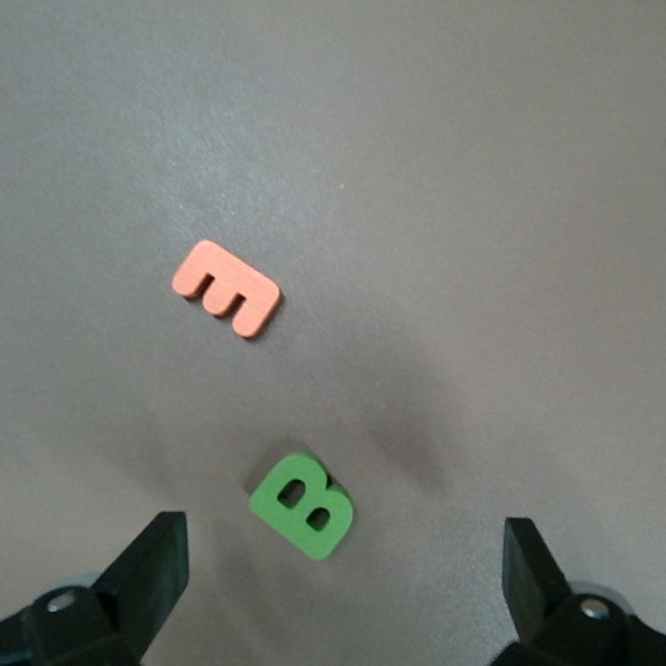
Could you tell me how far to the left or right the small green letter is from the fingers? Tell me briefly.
From here, 1.2 centimeters left.
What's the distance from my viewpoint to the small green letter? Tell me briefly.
Estimated at 17.7 centimeters.
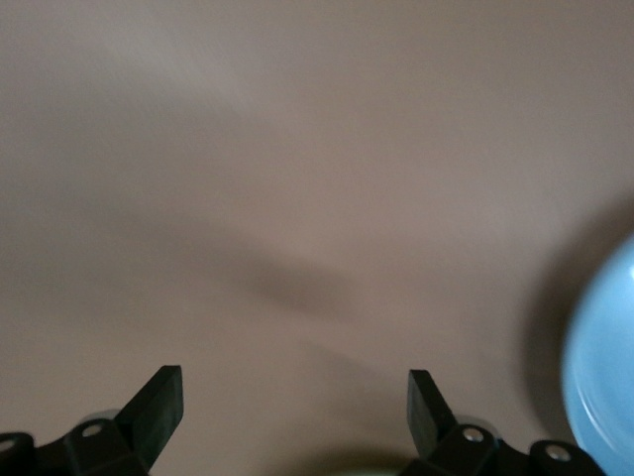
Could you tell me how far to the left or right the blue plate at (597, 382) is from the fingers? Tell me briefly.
From here, 17.1 centimeters right.
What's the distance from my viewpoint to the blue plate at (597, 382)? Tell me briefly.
Estimated at 22.1 centimeters.
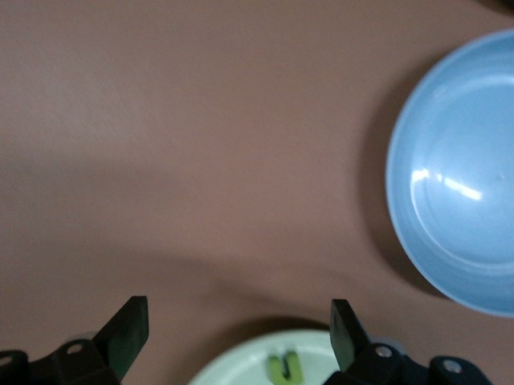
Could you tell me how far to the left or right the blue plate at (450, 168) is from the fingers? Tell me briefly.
From here, 15.5 centimeters right.
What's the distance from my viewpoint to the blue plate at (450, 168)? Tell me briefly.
Estimated at 23.4 centimeters.
